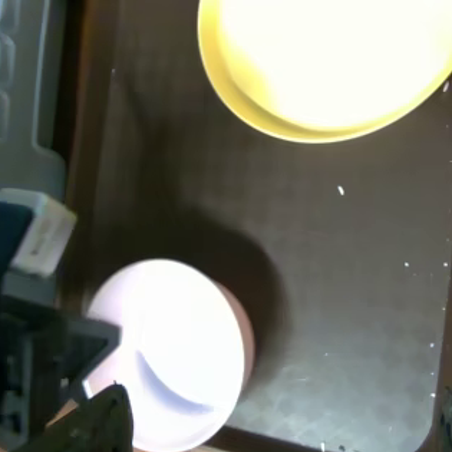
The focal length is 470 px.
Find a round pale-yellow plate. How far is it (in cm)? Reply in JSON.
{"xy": [326, 66], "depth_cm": 30.7}
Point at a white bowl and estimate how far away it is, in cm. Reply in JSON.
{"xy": [178, 363], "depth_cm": 33.8}
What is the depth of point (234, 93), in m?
0.320
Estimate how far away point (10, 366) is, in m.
0.228
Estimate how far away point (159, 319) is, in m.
0.341
